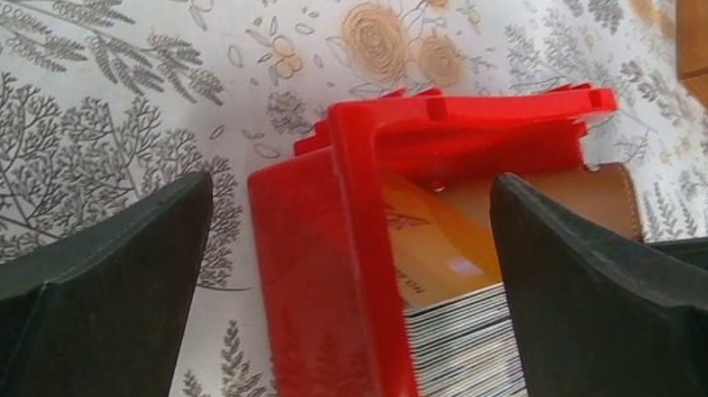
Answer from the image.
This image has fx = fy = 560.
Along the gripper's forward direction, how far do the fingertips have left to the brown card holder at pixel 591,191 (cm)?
4.8 cm
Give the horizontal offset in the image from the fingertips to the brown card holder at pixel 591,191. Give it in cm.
10.1 cm right
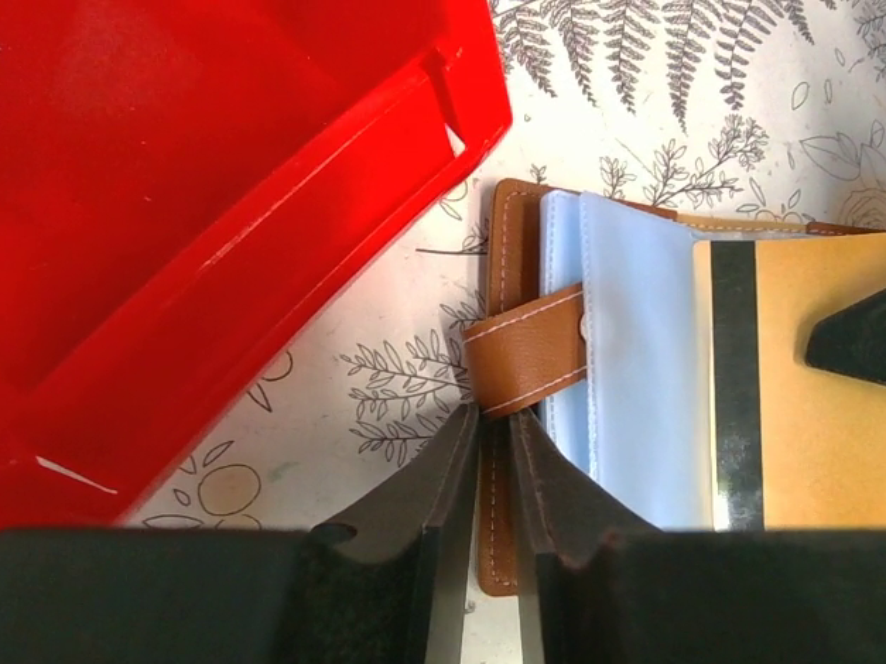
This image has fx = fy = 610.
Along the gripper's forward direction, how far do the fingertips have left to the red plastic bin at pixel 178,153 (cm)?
3.9 cm
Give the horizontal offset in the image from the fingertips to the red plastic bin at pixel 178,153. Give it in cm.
7.2 cm left
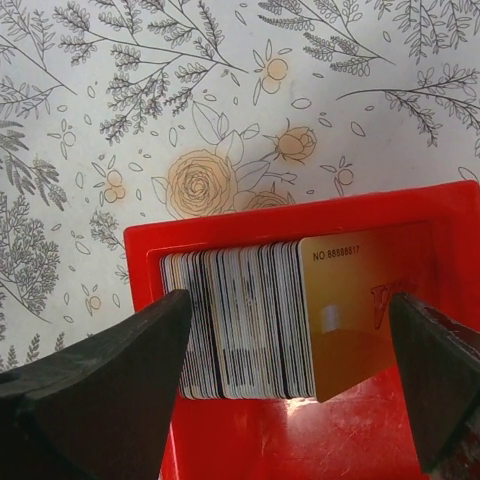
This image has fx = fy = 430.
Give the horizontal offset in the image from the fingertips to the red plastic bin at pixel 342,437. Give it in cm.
2.6 cm right
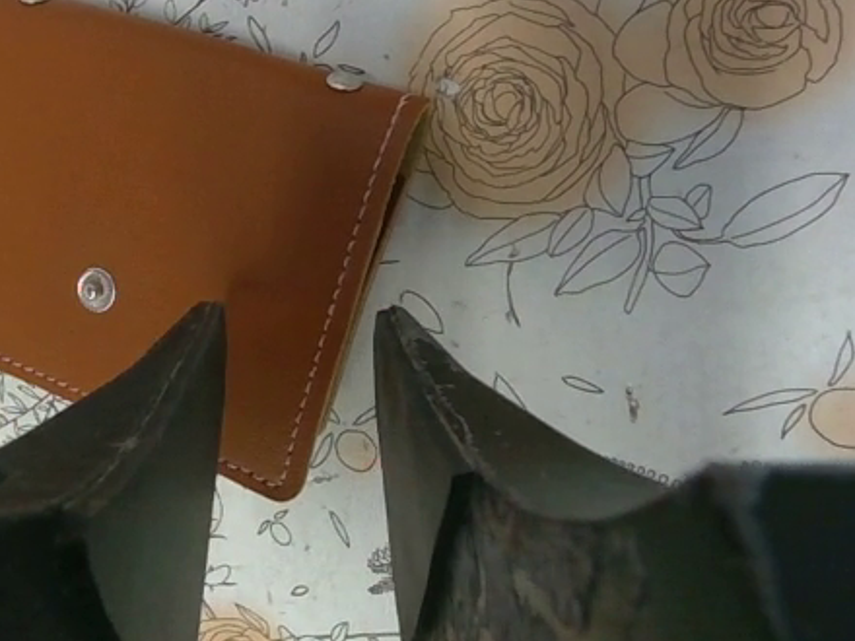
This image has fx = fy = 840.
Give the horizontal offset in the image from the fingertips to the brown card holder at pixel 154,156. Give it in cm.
2.8 cm left
